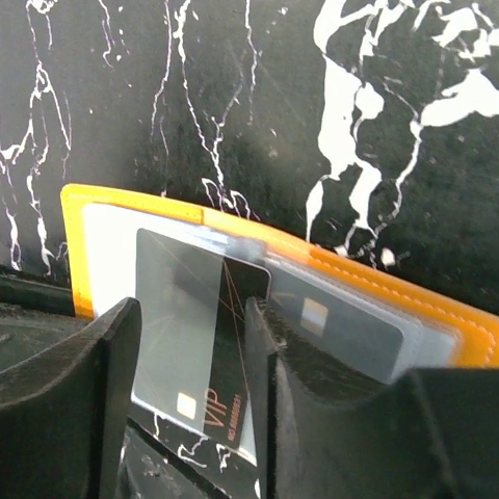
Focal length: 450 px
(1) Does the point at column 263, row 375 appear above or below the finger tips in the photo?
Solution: Below.
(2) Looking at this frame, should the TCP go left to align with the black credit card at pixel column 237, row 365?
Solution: No.
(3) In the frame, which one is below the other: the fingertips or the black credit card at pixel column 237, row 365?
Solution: The black credit card at pixel column 237, row 365.
